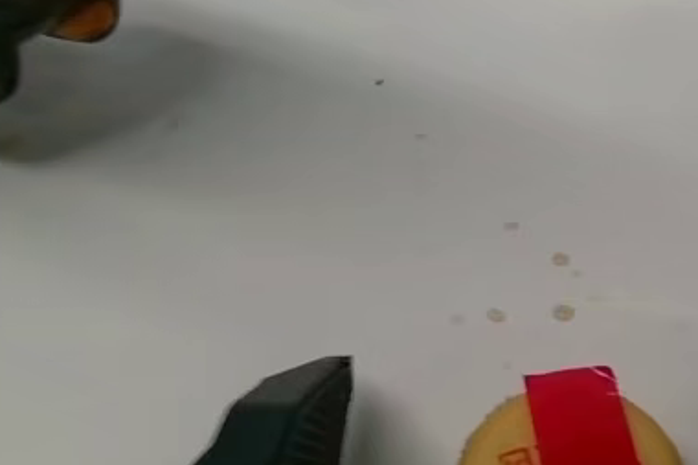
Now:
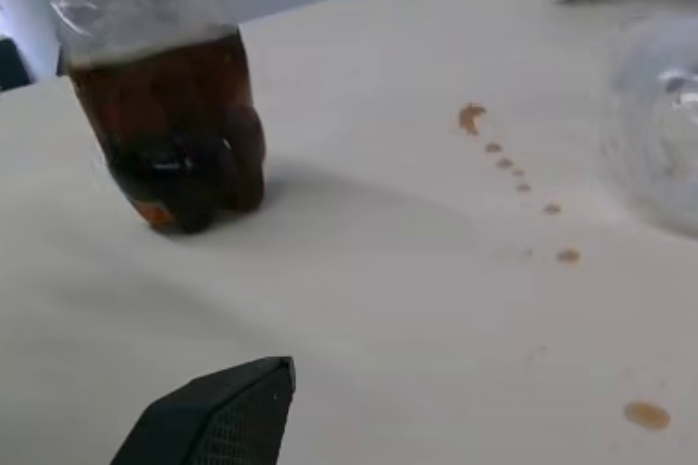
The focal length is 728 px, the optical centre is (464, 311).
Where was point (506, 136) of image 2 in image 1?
out of view
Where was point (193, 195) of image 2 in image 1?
out of view
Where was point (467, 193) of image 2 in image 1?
out of view
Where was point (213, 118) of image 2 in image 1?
out of view
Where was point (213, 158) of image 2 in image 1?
out of view
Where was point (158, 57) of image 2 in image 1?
out of view
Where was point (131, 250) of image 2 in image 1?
out of view
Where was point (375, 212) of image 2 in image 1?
out of view
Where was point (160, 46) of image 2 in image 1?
out of view
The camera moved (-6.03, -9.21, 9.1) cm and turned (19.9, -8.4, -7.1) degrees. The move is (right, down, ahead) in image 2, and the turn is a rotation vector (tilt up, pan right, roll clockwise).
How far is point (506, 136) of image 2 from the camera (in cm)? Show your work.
Same point in image 1: out of view, so can't triangulate
Depth: about 34.2 cm
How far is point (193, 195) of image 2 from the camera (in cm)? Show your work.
Same point in image 1: out of view, so can't triangulate
Depth: about 29.1 cm
